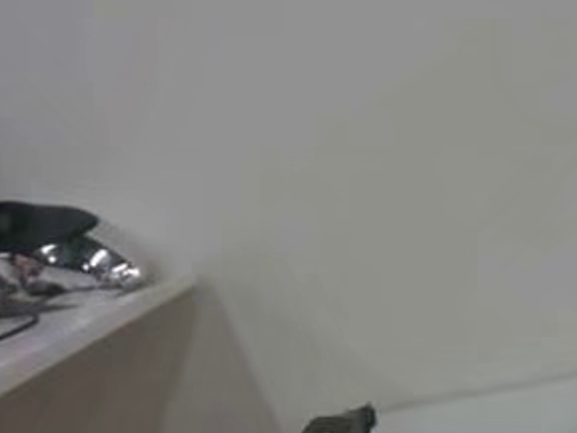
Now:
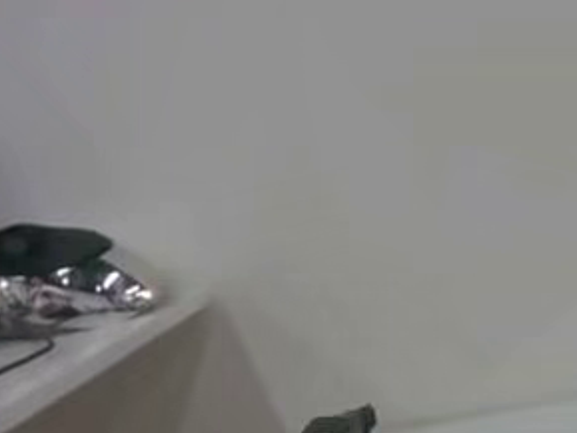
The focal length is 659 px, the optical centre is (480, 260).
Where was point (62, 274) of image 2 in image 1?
[48, 251]
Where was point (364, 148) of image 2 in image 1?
[354, 125]
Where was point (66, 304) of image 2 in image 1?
[52, 282]
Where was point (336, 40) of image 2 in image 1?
[325, 16]
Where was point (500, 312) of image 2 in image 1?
[490, 291]
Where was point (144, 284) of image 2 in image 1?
[132, 262]
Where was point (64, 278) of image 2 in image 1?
[50, 255]
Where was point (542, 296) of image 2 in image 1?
[533, 275]
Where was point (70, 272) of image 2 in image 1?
[56, 249]
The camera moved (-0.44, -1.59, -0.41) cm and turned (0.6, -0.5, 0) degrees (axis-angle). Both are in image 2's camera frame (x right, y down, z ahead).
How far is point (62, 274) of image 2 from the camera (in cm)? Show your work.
In image 1: (48, 251)
Lens distortion: small
With the camera's turn undone = (48, 251) rotated by (-0.6, 0.5, 0) degrees = (56, 258)
Shift in y = 258 - 274 = -16 px
Pixels from centre = 258 - 260 = -2 px
Depth = (focal length * move down - pixels from centre * move ahead) / shift = (659 * (-1.59) - (-2) * (-0.41)) / (-16) = (-1047.81 - 0.82) / (-16) = -1048.63 / (-16) = 65.5 cm
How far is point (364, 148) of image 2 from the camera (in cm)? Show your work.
In image 1: (354, 125)
Lens distortion: small
With the camera's turn undone = (354, 125) rotated by (-0.6, 0.5, 0) degrees = (360, 132)
Shift in y = 132 - 148 = -16 px
Pixels from centre = 132 - 260 = -128 px
Depth = (focal length * move down - pixels from centre * move ahead) / shift = (659 * (-1.59) - (-128) * (-0.41)) / (-16) = (-1047.81 - 52.48) / (-16) = -1100.29 / (-16) = 68.8 cm
